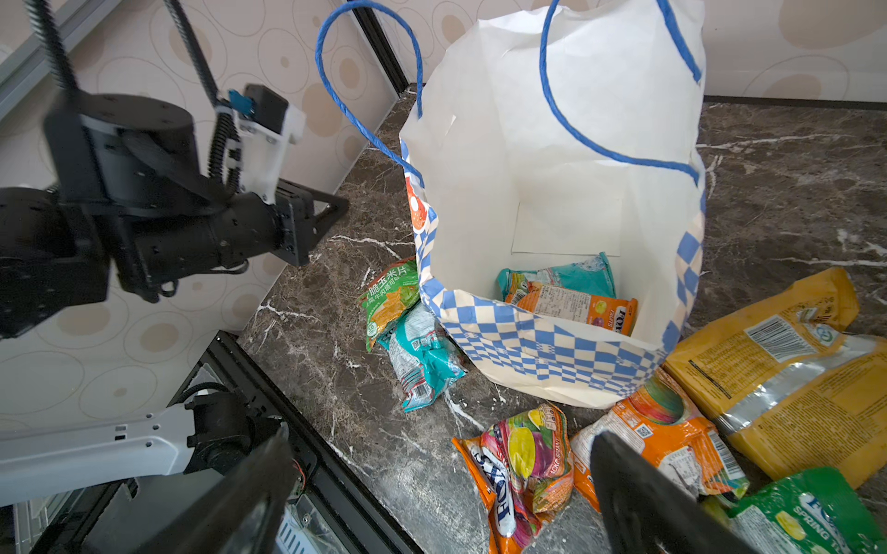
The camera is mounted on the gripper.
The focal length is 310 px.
If I tell the robot to shift its gripper leftward in the camera frame, will that help it reach the multicoloured orange packet near (519, 460)? Return JSON.
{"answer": "no"}
Would it be wrong to say the gripper is to the right of the teal foil packet near (571, 273) in the wrist camera image? Return JSON.
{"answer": "yes"}
Would tapping the orange-and-white packet near (667, 426) from the left move it closer to the middle of the image? Return JSON.
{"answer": "no"}
If the left side of the image is trimmed away right up to the gripper, is the orange foil packet near (577, 308) removed? Return JSON.
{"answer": "no"}
On the horizontal interval spanning the centers of the multicoloured orange packet near (519, 460) and the orange-and-white packet near (667, 426), which end, right or left, is the orange-and-white packet near (667, 426) at? Return JSON.
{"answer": "right"}
Where, right or left, would the orange foil packet near (577, 308) be in a top-bottom flipped copy of the picture? Return JSON.
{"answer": "right"}
